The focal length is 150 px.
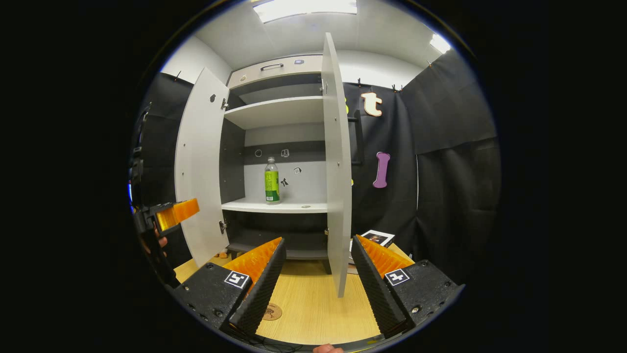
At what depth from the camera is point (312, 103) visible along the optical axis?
54.0 cm

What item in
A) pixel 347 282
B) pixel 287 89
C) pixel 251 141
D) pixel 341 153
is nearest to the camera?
pixel 341 153

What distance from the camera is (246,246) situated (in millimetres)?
599

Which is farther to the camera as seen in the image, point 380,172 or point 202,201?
point 380,172

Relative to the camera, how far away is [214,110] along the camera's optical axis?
440 mm

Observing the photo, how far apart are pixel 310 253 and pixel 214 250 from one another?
43.5 centimetres

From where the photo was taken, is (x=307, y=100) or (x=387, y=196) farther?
(x=387, y=196)

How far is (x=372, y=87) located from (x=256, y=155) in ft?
4.028

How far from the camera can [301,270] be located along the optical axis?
53.6 centimetres

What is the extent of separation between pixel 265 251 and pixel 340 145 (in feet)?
0.684

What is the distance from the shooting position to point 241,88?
51.4 centimetres

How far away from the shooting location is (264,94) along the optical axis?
2.095 feet

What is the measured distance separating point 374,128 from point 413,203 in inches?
29.59

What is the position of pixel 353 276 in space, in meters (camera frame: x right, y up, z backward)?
(0.156, -0.390, -0.461)

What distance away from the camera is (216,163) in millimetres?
552

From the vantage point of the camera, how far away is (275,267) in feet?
0.346

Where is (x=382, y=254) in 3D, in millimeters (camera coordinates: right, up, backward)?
(58, -64, -102)

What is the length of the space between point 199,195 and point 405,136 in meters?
1.431

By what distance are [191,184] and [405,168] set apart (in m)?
1.338

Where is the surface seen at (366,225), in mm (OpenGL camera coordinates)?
(406, -323, -1060)

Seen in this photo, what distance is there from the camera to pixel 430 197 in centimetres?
84.9

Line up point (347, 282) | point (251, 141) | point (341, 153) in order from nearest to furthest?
point (341, 153) → point (347, 282) → point (251, 141)

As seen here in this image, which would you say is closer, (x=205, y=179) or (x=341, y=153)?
(x=341, y=153)
